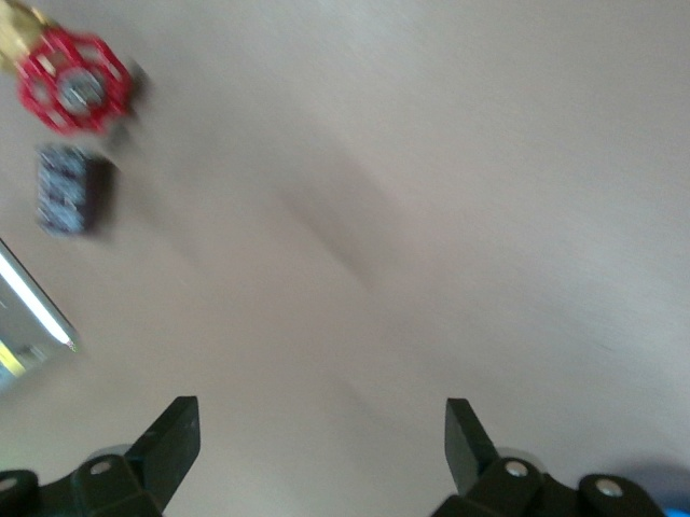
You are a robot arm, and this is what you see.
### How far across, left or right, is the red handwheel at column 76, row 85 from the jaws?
It comes to 12.2 centimetres left.

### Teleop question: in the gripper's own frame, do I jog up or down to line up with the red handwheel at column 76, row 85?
Move up.

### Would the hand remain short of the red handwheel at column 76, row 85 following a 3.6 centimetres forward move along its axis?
yes

